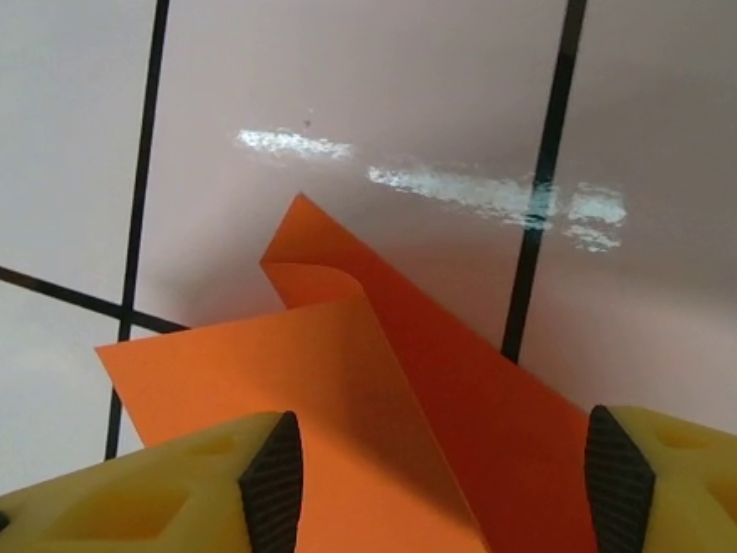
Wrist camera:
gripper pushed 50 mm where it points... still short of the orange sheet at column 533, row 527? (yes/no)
no

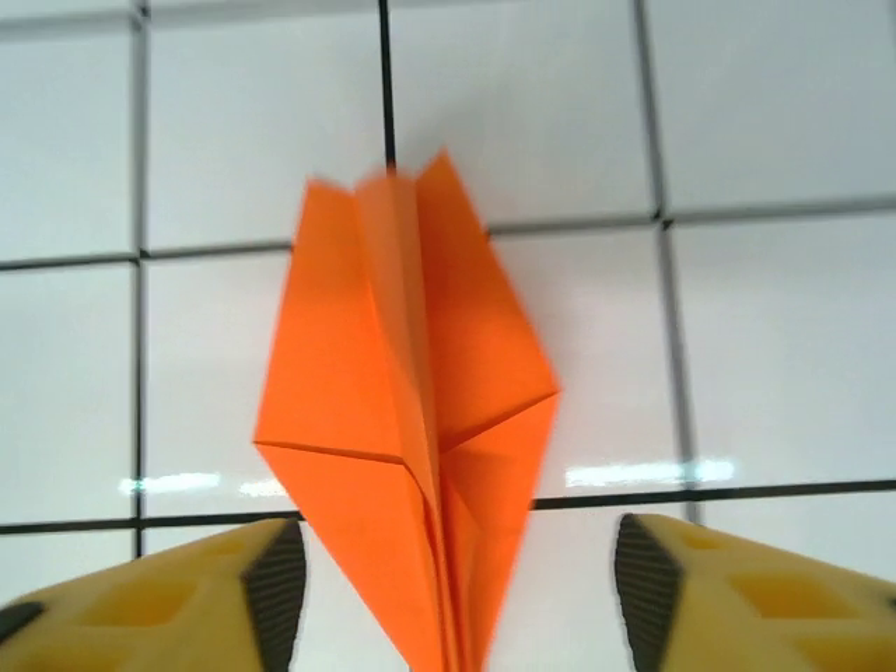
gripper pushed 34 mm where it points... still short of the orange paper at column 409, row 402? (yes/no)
yes

